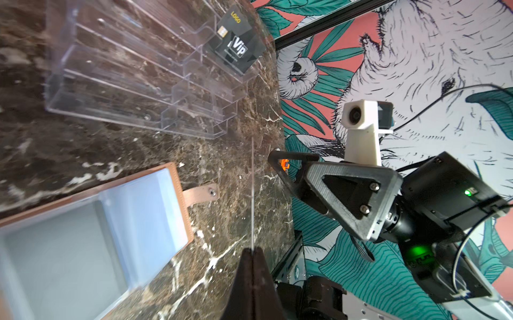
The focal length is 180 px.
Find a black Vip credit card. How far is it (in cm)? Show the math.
Position in the image: (239, 46)
Edges: (221, 57), (251, 26)
Size in pixels = √((251 − 221)² + (57 − 26)²) = 43 px
Actual size ≈ 5.2 cm
Distance from the camera = focal length × actual size ÷ size in pixels = 180 × 5.2 ÷ 43 = 21.8 cm
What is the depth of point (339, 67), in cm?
65.9
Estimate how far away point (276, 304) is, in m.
0.060
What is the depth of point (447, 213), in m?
0.200
